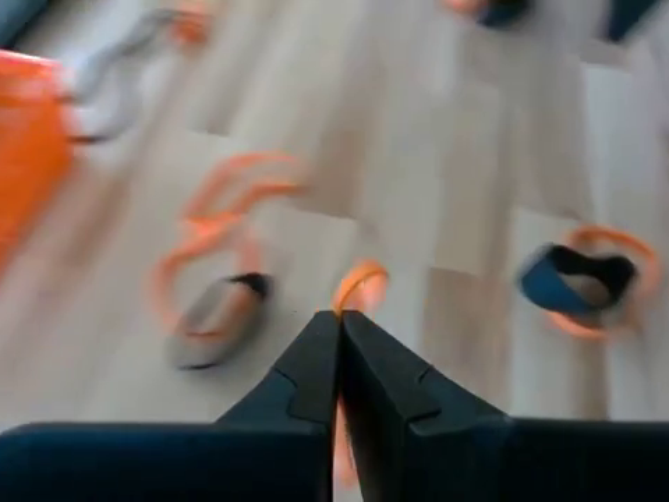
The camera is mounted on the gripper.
Prompt: does point (x=463, y=186) sit further than 500 mm away from the lens
Reply YES or NO.
Response: NO.

Prompt: does point (x=616, y=94) sit further than 600 mm away from the lens
Reply YES or NO.
Response: NO.

Prompt: does point (x=187, y=336) sit further than 400 mm away from the lens
Reply YES or NO.
Response: NO.

Prompt: does point (x=418, y=194) sit further than 400 mm away from the lens
Reply YES or NO.
Response: NO.

Prompt: does point (x=159, y=70) sit further than 500 mm away from the lens
Reply YES or NO.
Response: NO.

Prompt: does point (x=471, y=368) sit further than 400 mm away from the lens
Reply YES or NO.
Response: NO.

Prompt: Depth reading at point (x=456, y=165)?
Response: 281 mm.

